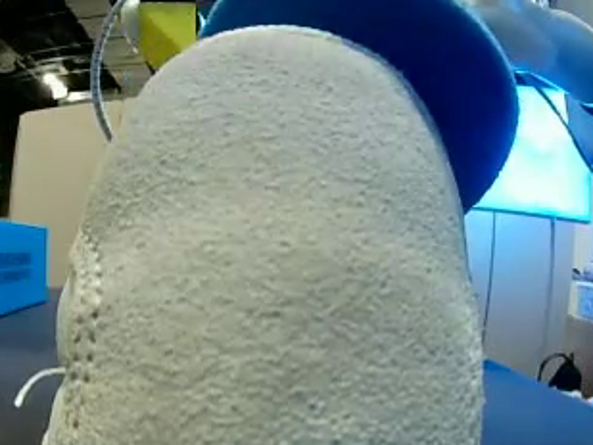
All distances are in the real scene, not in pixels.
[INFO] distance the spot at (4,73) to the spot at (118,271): 7.27 m
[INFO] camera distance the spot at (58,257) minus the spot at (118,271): 2.22 m
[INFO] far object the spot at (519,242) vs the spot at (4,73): the spot at (4,73)
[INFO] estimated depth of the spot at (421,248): 0.07 m
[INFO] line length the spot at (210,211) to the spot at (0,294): 0.57 m
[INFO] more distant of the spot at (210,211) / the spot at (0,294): the spot at (0,294)
